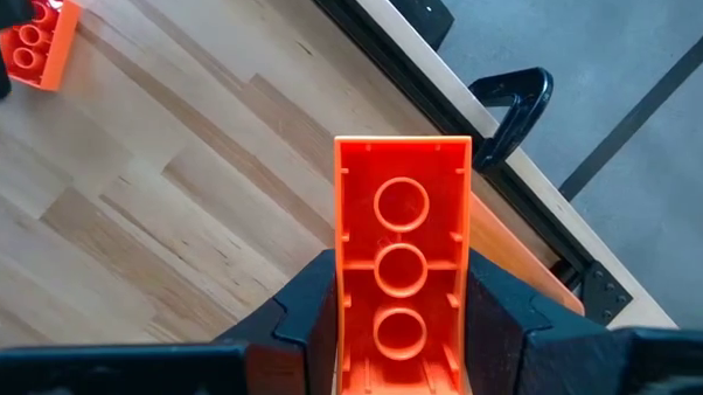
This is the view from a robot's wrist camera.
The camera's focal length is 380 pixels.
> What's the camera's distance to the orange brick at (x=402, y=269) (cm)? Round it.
9
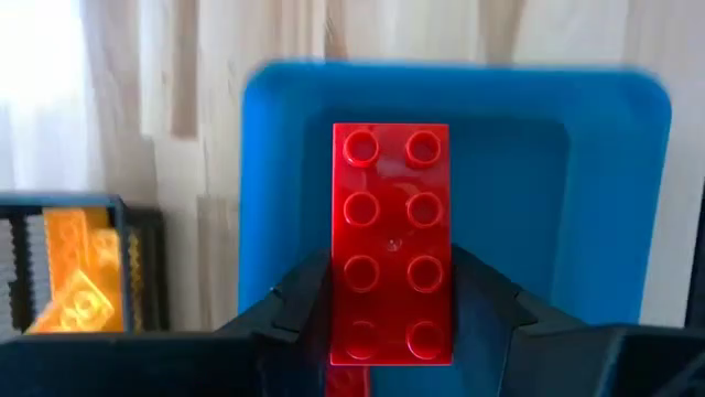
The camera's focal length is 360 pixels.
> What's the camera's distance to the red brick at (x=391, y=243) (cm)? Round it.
9
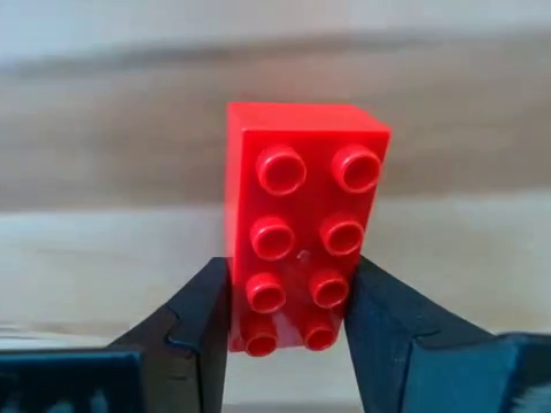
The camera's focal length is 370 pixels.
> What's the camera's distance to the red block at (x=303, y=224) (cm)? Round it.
8
